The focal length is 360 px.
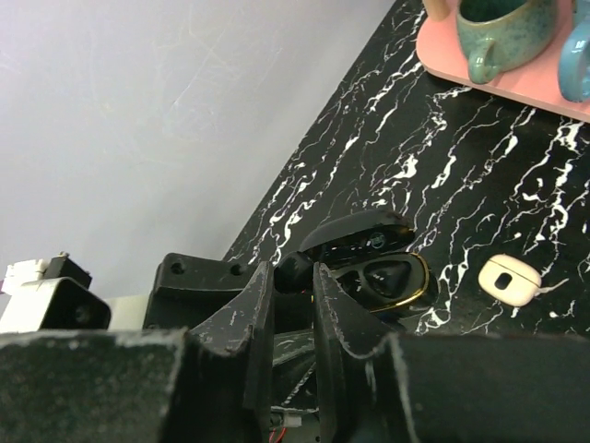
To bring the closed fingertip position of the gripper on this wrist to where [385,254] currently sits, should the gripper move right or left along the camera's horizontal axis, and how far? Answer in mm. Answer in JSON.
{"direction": "right", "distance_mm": 39}

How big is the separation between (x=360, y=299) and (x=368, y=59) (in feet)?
2.032

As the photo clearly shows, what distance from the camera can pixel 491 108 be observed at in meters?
0.479

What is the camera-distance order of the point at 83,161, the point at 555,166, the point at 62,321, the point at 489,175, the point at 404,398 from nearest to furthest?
the point at 404,398 < the point at 62,321 < the point at 555,166 < the point at 489,175 < the point at 83,161

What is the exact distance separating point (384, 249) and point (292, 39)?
59.3 cm

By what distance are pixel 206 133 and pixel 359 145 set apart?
0.257 m

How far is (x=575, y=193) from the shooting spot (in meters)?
0.381

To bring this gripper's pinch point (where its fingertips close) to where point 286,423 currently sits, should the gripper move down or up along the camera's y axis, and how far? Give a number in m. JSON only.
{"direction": "down", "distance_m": 0.090}

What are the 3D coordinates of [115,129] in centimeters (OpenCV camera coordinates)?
(-26.8, -14.0, 52.6)

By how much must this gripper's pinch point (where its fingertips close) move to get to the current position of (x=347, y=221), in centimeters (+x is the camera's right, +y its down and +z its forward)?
(2.3, -2.1, 0.8)

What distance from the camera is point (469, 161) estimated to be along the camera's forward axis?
467mm

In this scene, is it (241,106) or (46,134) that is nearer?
(46,134)

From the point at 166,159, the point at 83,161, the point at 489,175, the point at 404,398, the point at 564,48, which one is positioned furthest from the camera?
the point at 166,159

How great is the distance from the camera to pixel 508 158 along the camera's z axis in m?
0.438

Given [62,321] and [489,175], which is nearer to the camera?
[62,321]

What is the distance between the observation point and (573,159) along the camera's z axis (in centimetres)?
39.6

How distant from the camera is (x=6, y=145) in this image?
0.457m

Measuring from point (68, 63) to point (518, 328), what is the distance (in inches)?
24.22

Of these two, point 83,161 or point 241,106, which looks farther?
point 241,106

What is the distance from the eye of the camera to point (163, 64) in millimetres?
528

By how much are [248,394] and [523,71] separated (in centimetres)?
51.3

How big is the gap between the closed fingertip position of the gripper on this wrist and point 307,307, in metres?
0.052

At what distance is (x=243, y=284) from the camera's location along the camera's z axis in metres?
0.194

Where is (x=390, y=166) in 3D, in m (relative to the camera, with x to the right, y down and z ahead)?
(0.137, -0.087, 0.537)

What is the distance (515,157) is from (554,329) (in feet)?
0.667

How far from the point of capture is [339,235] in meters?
0.153

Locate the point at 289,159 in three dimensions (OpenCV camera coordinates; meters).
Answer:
(-0.018, -0.124, 0.681)
